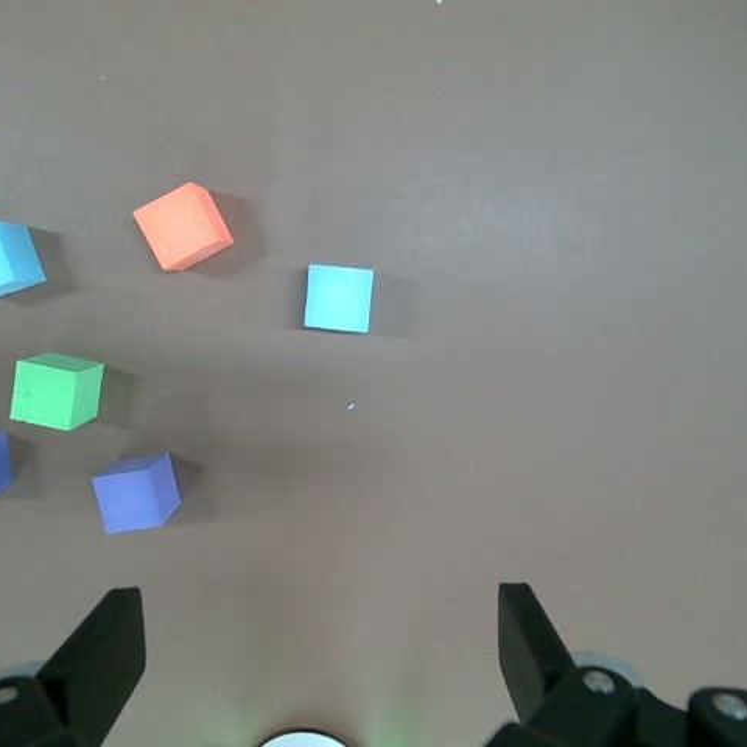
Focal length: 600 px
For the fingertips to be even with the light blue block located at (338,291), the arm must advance 414 millimeters.
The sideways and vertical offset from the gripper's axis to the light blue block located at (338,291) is 7 millimeters left and 91 millimeters up.
